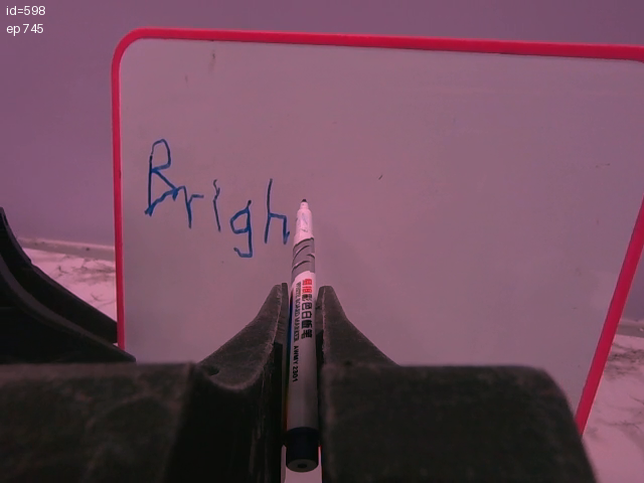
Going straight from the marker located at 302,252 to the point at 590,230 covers 13.5 centimeters.
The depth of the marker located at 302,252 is 16.9 centimeters.
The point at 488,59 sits 18.1 centimeters from the camera.
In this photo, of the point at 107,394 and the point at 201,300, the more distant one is the point at 201,300.
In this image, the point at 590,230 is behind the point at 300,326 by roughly 6.0 centimeters.
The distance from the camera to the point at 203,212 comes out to 24.5 centimeters.
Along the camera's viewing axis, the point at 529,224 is 19.1 centimeters out.
